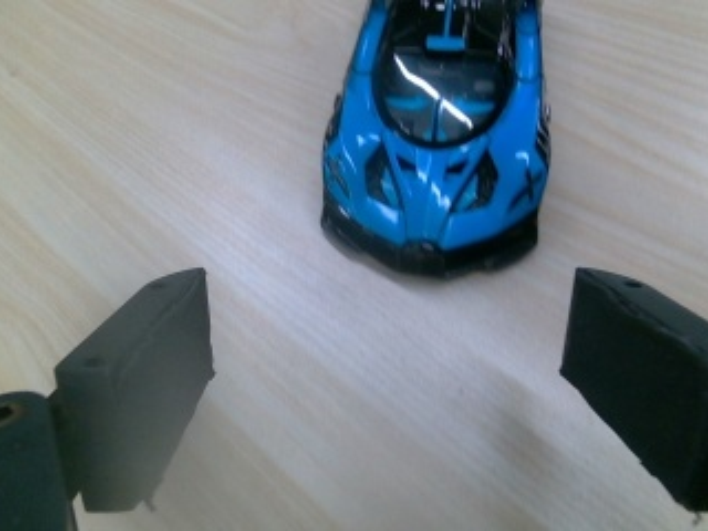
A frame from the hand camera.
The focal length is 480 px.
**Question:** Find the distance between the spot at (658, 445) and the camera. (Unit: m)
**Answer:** 0.072 meters

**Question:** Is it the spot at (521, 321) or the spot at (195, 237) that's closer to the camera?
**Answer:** the spot at (521, 321)

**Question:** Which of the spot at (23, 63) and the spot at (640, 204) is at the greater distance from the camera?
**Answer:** the spot at (23, 63)

